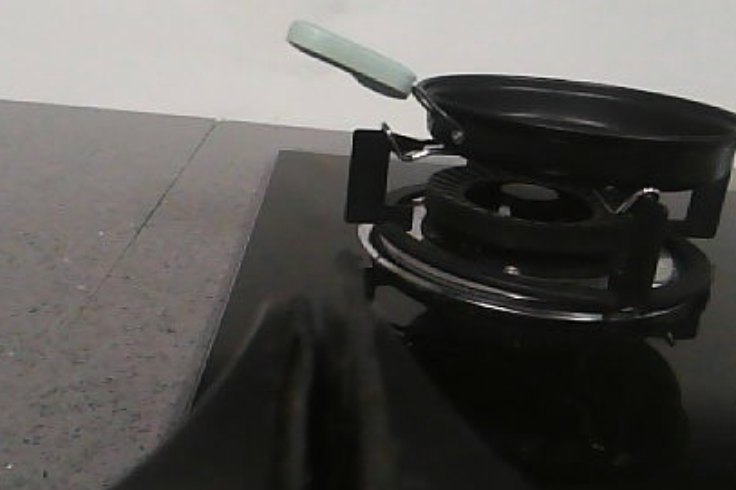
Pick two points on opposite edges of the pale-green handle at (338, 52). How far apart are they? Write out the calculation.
True span ≈ 6.4 cm
Opposite edges: (290, 29), (412, 89)
Span in pixels = √((412 - 290)² + (89 - 29)²) = 136 px
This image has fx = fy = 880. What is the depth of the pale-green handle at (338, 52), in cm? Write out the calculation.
Depth = focal length · true span / span in pixels = 880 · 6.4 / 136 = 41.4 cm
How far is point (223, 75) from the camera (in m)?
0.74
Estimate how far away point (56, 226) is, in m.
0.48
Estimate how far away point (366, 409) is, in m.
0.09
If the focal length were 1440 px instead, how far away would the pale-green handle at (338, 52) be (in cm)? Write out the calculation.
Depth = focal length · true span / span in pixels = 1440 · 6.4 / 136 = 67.8 cm
